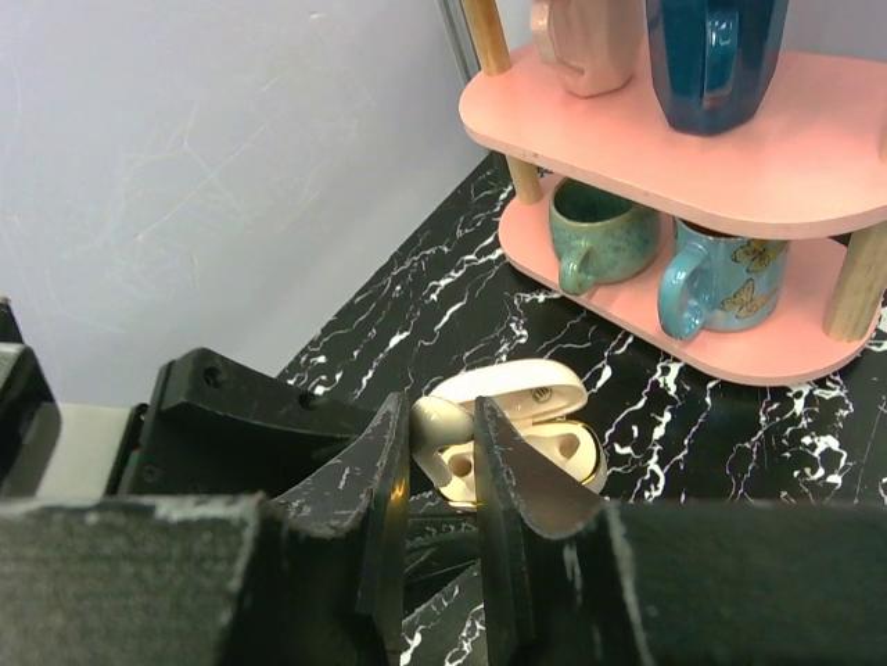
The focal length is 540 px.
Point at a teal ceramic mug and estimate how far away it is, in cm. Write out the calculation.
Location: (604, 235)
Edge pixels: (552, 240), (658, 222)
Size in the image = √((658 − 552)² + (240 − 222)²) = 108 px
Physical size ≈ 9.8 cm
Distance from the camera = focal length × physical size ÷ size in the image = 540 × 9.8 ÷ 108 = 49.0 cm
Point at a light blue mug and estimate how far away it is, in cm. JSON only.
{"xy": [722, 280], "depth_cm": 41.9}
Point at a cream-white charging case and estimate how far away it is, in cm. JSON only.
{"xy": [537, 391], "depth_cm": 16.4}
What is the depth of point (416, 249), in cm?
72.6
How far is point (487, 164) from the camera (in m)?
0.792
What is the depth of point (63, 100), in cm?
45.8
